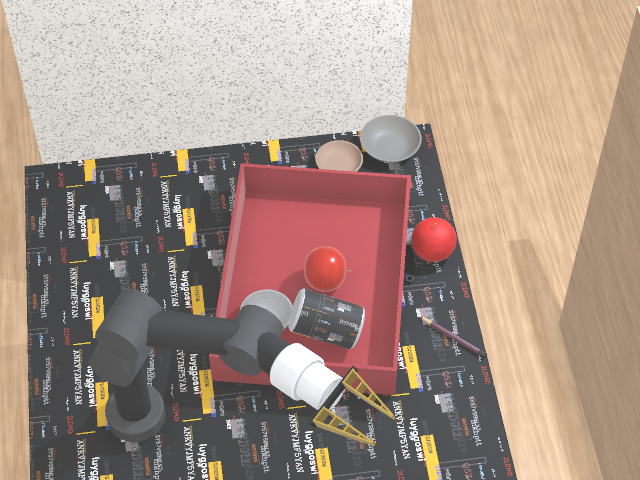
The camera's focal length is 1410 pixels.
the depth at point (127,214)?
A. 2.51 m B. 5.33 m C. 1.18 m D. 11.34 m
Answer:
A. 2.51 m
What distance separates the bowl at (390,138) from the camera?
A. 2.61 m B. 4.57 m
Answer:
A. 2.61 m
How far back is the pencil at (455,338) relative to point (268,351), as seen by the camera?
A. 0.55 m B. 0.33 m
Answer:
B. 0.33 m
